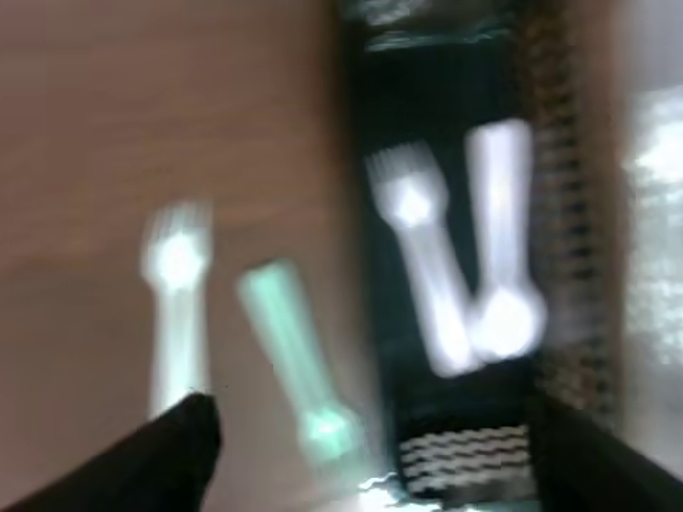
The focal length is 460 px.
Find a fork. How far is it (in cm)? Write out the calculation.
Location: (403, 172)
Edge pixels: (394, 148), (469, 370)
Apparent size = √((469 - 394)² + (370 - 148)²) = 234 px
True size ≈ 15.9 cm
Distance from the camera = focal length × true size / apparent size = 460 × 15.9 / 234 = 31.3 cm
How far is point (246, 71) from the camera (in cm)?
31.9
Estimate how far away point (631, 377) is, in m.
0.316
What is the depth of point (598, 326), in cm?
31.5
